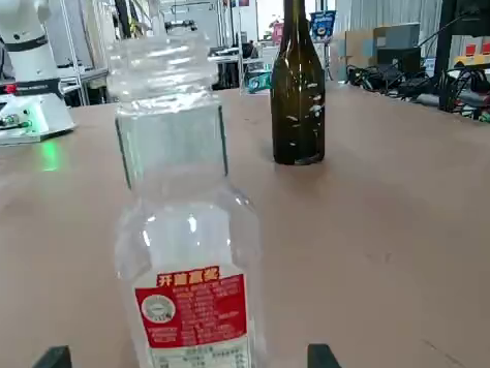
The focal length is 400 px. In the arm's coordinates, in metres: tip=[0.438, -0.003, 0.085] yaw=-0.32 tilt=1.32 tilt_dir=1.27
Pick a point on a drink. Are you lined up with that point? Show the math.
Drink: pixel (187, 298)
Going straight down, the gripper lands at: (193, 346)
Error right in the picture ≈ 0.000 m
Error up in the picture ≈ 0.000 m
Picture right, in the arm's axes = (cos(yaw), sin(yaw)) = (cos(-0.32), sin(-0.32)) = (0.949, -0.315)
Picture up, in the arm's axes = (-sin(yaw), cos(yaw)) = (0.315, 0.949)
Move = error right × picture right + error up × picture up = 0.000 × (0.949, -0.315) + 0.000 × (0.315, 0.949) = (0.000, 0.000) m
Target = tip + move = (0.438, -0.003) + (0.000, 0.000) = (0.438, -0.003) m
Distance to move = √(0.000² + 0.000²) = 0.000 m
Lined up (within 0.02 m)? 0.000 < 0.02, so yes
